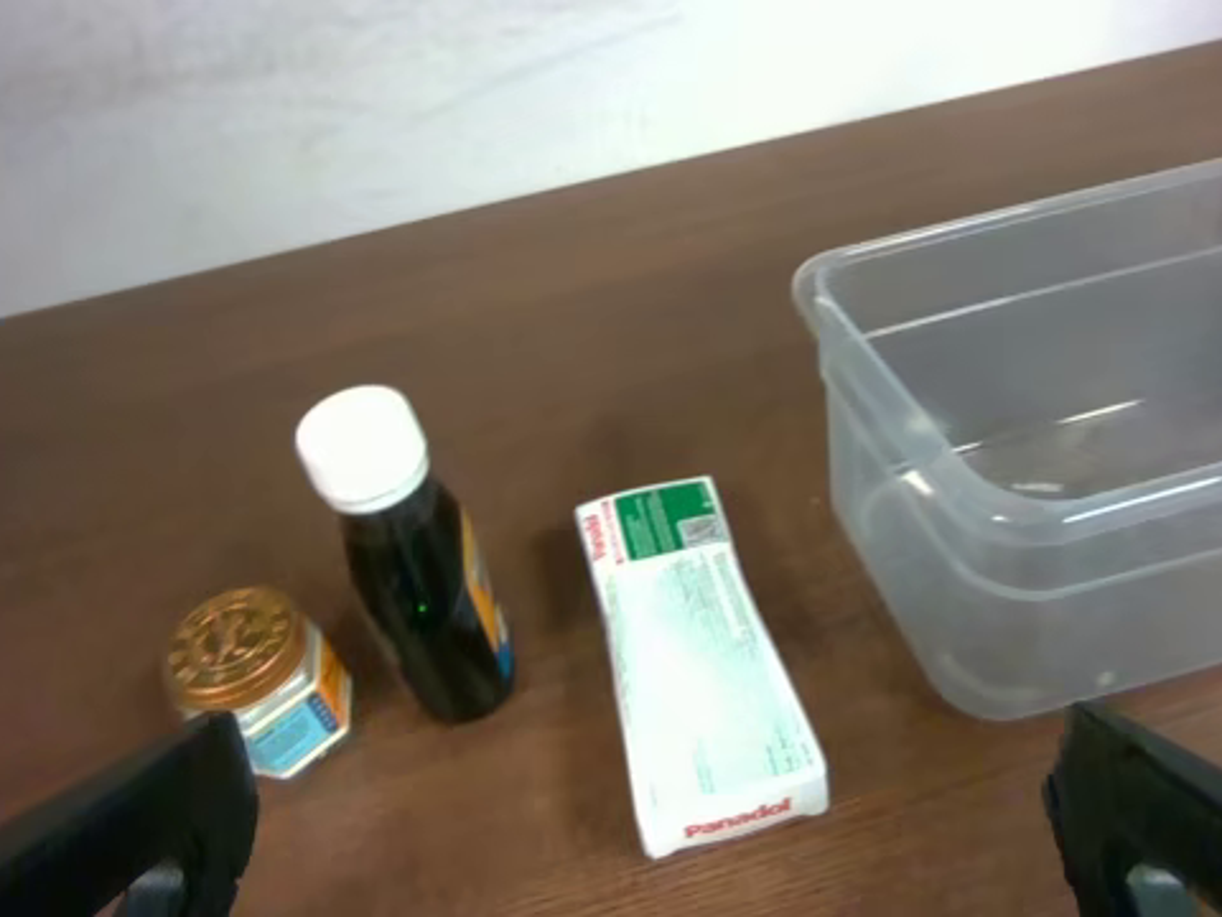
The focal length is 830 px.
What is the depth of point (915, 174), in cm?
54.1
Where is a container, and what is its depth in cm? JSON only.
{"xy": [1151, 444], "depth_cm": 32.4}
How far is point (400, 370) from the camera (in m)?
0.438
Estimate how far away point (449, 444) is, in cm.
38.4
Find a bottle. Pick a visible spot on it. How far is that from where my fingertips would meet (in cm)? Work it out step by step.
Where the fingertips would meet: at (650, 754), depth ≈ 9.5 cm
Bottle: at (434, 610), depth ≈ 23.6 cm
Forward = object depth - fingertip depth = 23.6 - 9.5 = 14.1 cm
Right of the fingertips ≈ -6.3 cm
Down from the fingertips ≈ 0.9 cm
Straight-line distance = sqrt(forward^2 + right^2 + down^2) = sqrt(14.1^2 + (-6.3)^2 + 0.9^2) = 15.5 cm
